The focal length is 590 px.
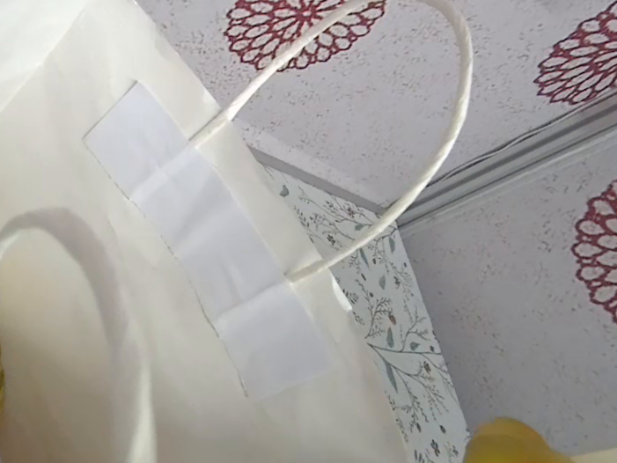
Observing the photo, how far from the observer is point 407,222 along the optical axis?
1.090 meters

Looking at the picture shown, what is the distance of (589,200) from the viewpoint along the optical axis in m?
0.977

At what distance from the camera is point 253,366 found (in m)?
0.256

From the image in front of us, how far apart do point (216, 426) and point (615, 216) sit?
2.662ft

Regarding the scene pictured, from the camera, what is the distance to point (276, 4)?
0.643 metres

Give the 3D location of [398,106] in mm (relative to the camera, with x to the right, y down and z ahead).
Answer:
(104, -156, 862)

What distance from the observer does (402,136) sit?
3.058 ft

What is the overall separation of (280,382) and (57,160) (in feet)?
0.423

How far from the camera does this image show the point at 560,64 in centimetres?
87.3

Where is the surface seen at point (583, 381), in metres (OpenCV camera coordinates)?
(0.316, 0.172, 0.946)

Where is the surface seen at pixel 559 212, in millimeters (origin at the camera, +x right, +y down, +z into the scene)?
(313, -30, 992)

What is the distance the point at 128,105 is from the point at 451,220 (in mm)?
877

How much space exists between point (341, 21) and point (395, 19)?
6.0cm

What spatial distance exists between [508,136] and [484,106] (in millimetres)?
103

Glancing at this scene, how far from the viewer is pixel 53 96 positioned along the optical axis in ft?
0.776

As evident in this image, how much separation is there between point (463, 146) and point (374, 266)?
0.707 feet

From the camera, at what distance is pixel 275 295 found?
250 mm

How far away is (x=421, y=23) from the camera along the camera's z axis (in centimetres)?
73.3
